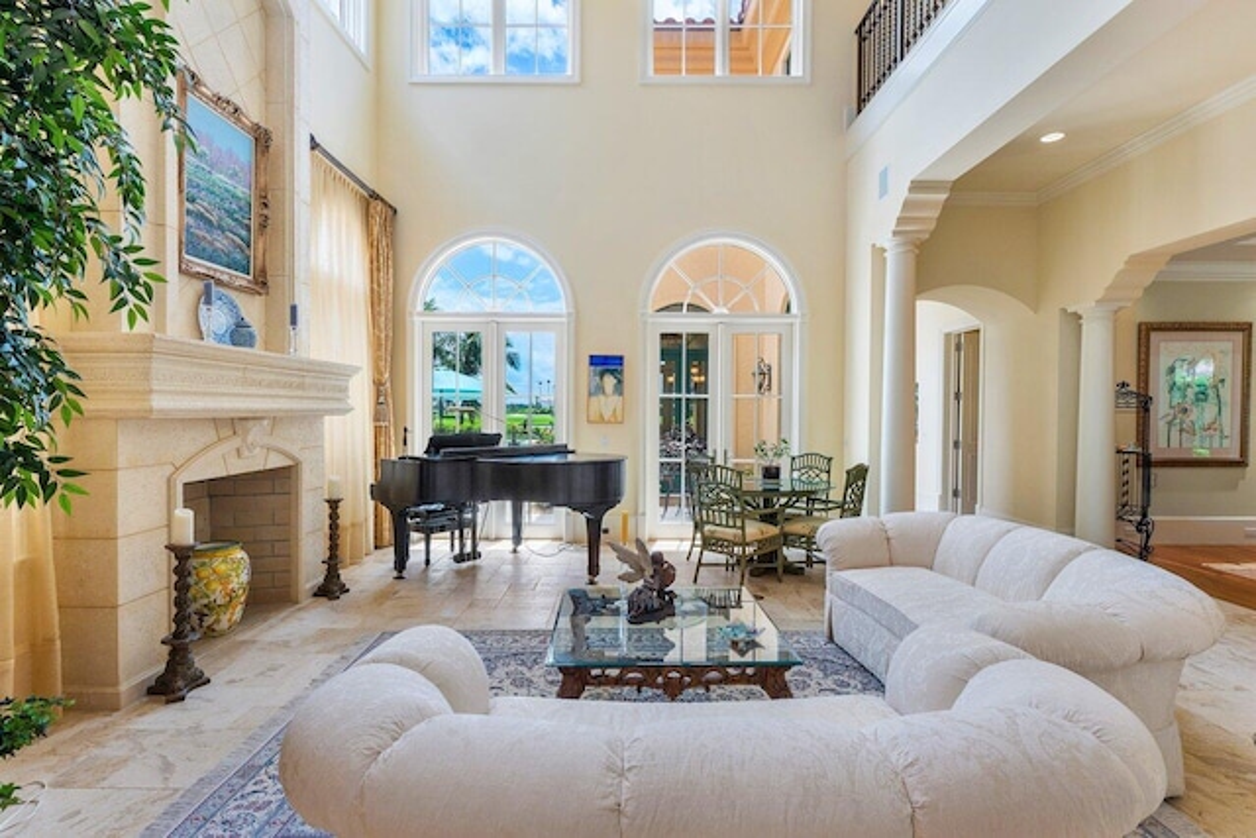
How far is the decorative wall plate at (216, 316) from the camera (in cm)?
424.6
